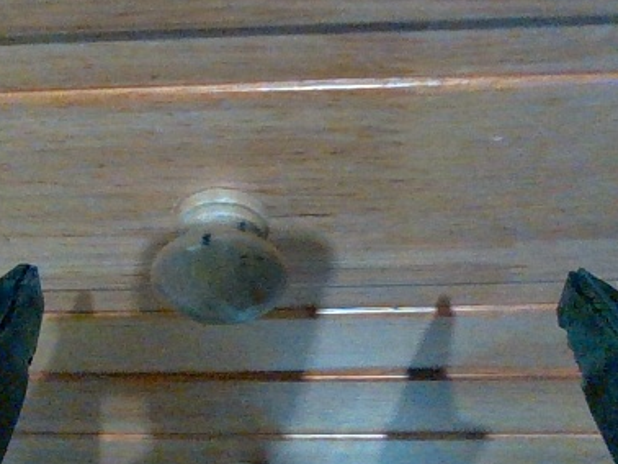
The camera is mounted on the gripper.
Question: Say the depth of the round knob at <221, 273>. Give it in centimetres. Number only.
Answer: 11.1

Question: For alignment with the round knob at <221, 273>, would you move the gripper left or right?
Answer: left

